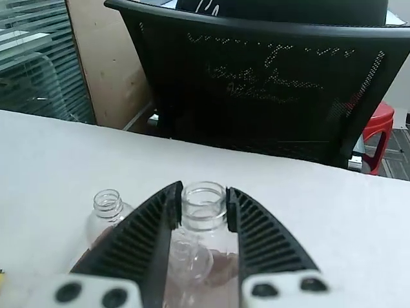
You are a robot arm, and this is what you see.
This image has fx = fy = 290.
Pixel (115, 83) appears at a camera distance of 117.5 cm.
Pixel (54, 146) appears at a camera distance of 45.3 cm.
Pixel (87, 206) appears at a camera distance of 35.3 cm.
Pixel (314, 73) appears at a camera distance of 47.5 cm.
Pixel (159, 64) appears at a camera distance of 55.1 cm.
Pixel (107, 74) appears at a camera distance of 111.6 cm.
